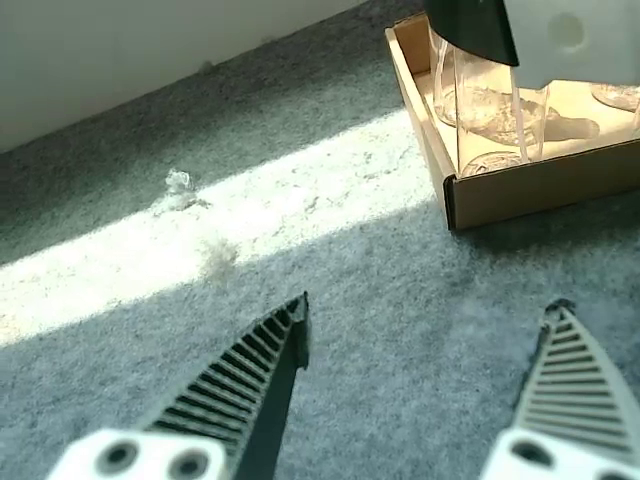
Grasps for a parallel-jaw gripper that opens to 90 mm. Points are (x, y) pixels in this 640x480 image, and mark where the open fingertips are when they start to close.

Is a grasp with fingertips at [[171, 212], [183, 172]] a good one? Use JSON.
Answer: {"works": true}

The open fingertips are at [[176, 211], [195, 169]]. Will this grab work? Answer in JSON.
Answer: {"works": true}

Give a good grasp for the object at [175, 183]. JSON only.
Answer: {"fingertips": [[159, 191], [212, 187]]}

